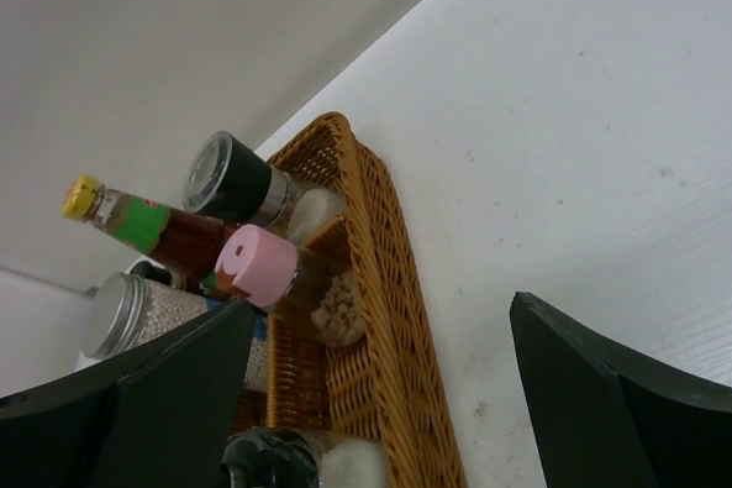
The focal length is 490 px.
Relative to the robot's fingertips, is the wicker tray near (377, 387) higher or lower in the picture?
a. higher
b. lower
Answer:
b. lower
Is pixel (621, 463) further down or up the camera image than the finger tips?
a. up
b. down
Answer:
b. down
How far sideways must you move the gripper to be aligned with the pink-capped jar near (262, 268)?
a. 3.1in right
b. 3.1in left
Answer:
b. 3.1in left
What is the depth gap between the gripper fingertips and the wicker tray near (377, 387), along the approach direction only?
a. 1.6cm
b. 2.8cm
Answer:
b. 2.8cm
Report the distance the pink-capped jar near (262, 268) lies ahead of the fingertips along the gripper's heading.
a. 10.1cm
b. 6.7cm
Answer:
a. 10.1cm
